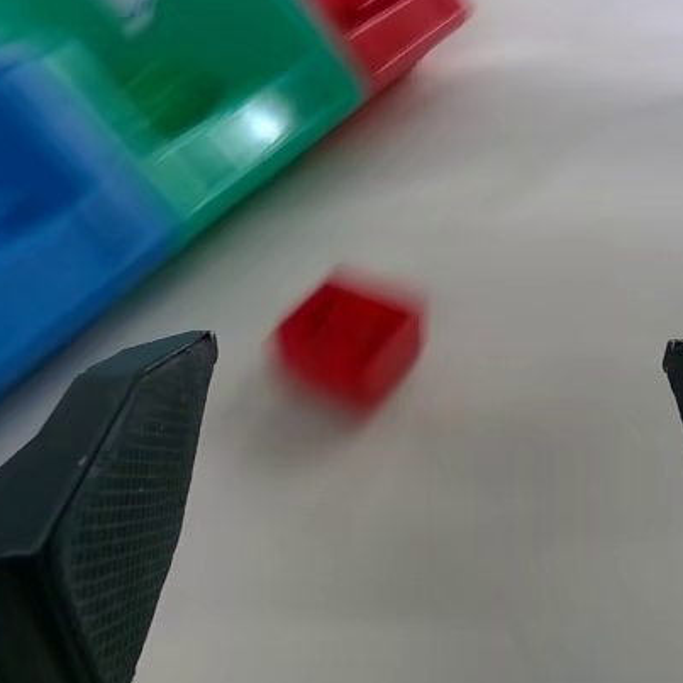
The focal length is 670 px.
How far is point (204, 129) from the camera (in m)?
0.218
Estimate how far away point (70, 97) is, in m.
0.187
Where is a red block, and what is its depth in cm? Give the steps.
Location: (348, 341)
Edge pixels: (311, 394), (385, 289)
Size in the image = √((385 - 311)² + (394 - 289)²) = 128 px
Actual size ≈ 3.6 cm
Depth = focal length × actual size / size in the image = 670 × 3.6 / 128 = 18.8 cm
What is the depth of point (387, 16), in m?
0.301
